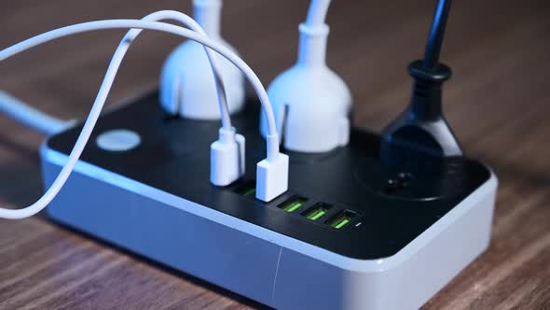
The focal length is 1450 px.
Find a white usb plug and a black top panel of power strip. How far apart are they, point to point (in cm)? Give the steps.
White usb plug: pixel (272, 172), depth ≈ 59.6 cm
Black top panel of power strip: pixel (312, 178), depth ≈ 62.3 cm
Gap across the image ≈ 1.7 cm
Depth gap = 62.3 - 59.6 = 2.7 cm
Total distance = √(gap across the image² + depth gap²) = √(1.7² + 2.7²) = 3.2 cm
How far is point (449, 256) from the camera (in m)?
0.60
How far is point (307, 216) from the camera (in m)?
0.60
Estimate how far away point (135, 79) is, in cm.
80.7
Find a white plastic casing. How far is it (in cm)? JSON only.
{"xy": [310, 99], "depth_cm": 63.7}
